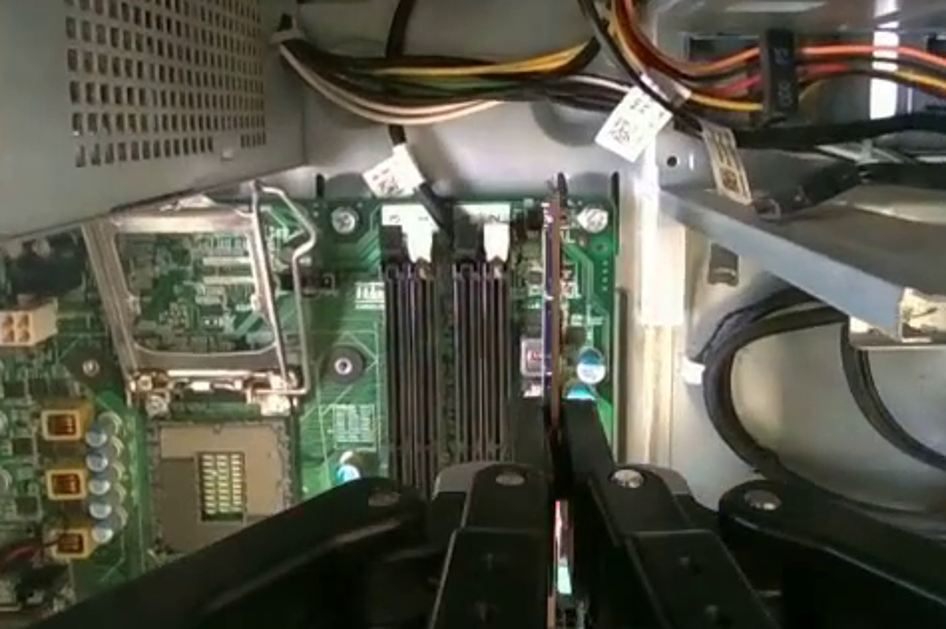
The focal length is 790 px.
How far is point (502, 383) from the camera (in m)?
0.23
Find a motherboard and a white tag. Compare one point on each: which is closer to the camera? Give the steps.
Motherboard: pixel (90, 399), depth ≈ 23.3 cm
White tag: pixel (640, 118), depth ≈ 20.3 cm
Depths: 20.3 < 23.3
Closer: white tag
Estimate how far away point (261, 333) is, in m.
0.23
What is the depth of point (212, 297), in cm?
23.0
